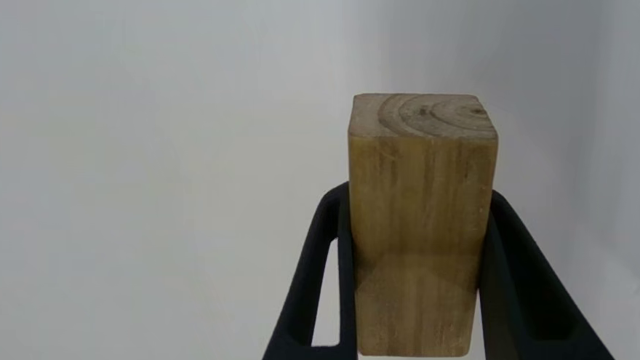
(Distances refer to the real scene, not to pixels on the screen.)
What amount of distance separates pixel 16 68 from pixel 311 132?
6.04 inches

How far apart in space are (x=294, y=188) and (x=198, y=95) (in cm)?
6.7

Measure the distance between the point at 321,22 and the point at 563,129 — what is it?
125mm

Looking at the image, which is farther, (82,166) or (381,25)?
(82,166)

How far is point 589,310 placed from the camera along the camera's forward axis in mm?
255

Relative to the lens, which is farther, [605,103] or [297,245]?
[297,245]

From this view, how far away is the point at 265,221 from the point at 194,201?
4.1cm

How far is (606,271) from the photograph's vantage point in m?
0.24

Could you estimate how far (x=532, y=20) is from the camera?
0.20 metres

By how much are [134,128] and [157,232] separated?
6.4 cm

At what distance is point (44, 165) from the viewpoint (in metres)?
0.29

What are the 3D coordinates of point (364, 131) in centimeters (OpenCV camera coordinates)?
(0.9, -1.0, 9.3)

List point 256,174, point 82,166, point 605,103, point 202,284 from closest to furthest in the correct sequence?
point 605,103, point 256,174, point 82,166, point 202,284

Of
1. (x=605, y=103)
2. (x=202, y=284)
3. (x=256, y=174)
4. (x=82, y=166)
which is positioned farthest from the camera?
(x=202, y=284)

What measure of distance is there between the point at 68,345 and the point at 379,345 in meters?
0.32

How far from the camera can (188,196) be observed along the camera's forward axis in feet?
0.91

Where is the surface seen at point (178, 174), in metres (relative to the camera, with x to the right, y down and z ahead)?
(-0.077, -0.002, 0.272)

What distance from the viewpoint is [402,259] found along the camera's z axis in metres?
0.10

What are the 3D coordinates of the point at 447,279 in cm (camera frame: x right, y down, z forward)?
(2.9, 2.3, 10.3)

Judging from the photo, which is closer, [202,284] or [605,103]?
[605,103]

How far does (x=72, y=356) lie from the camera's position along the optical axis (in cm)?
35.6

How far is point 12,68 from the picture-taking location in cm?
26.5

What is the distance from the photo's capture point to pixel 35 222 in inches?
12.08
